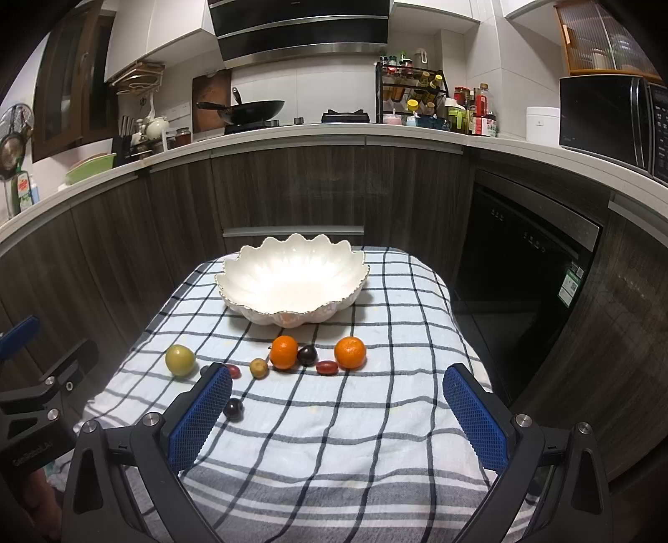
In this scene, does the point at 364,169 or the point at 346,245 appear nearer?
the point at 346,245

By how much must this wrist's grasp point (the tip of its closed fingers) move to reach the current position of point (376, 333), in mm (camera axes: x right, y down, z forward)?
(60, 34, 265)

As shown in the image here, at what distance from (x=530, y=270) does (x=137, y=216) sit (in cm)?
138.6

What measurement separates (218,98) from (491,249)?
1.552m

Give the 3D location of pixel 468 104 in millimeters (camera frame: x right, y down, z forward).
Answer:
(566, -792, 794)

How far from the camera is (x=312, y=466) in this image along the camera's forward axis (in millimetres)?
219

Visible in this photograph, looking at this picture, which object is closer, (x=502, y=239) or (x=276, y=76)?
(x=502, y=239)

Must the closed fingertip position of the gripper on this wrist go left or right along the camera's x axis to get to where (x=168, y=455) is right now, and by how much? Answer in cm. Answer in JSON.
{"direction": "left", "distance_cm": 5.2}

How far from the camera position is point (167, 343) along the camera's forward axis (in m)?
0.366

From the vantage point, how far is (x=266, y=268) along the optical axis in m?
0.542

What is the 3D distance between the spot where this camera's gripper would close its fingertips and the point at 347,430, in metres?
0.176

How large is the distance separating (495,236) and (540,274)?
23.9 centimetres

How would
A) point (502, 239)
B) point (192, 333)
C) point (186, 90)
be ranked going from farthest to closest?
point (186, 90)
point (502, 239)
point (192, 333)

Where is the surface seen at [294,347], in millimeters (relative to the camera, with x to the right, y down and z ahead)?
(-56, 78, 330)

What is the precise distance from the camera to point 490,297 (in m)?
0.710

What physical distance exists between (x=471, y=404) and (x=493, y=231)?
749mm

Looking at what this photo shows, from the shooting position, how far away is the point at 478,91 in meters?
0.669

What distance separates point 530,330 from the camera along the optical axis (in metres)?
0.491

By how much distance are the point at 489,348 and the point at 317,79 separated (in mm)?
1453

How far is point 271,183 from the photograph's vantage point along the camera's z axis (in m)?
0.859

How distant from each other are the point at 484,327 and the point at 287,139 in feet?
3.001

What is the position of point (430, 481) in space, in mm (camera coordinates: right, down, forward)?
(86, 179, 177)

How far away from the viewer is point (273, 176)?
2.766 ft

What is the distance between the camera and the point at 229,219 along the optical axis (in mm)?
941

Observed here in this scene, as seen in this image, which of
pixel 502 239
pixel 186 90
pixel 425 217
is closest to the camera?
pixel 502 239

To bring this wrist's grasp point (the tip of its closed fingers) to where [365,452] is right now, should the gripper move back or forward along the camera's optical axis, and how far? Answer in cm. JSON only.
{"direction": "forward", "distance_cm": 9.1}
